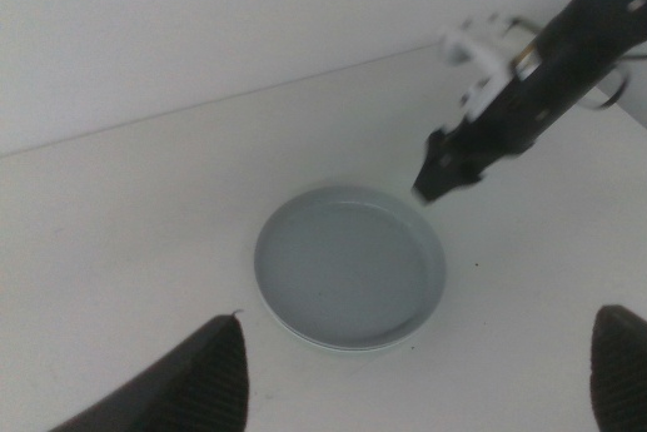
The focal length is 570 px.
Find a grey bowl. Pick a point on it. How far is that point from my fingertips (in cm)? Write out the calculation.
Where the fingertips would meet: at (418, 354), depth ~ 11.9 cm
Grey bowl: at (348, 249), depth ~ 59.7 cm
Ahead = object depth - fingertip depth = 59.7 - 11.9 = 47.8 cm
Right of the fingertips ~ -5.8 cm
Down from the fingertips ~ 1.4 cm
Straight-line distance = sqrt(ahead**2 + right**2 + down**2) = sqrt(47.8**2 + (-5.8)**2 + 1.4**2) = 48.2 cm
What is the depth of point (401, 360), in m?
0.527
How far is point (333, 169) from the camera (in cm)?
68.1
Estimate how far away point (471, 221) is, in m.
0.655
